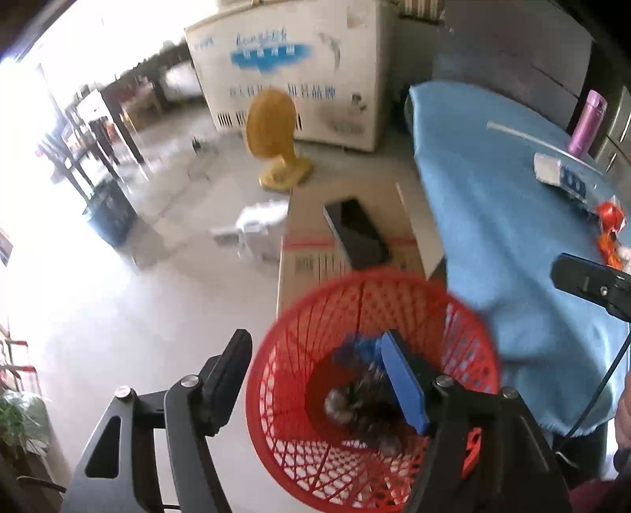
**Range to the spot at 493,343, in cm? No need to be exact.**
Close to 19 cm.

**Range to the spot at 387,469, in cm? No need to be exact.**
Close to 20 cm.

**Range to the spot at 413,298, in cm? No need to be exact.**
Close to 24 cm.

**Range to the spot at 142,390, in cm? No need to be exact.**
Close to 68 cm.

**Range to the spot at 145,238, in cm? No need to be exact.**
Close to 103 cm.

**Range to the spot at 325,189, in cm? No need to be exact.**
Close to 47 cm.

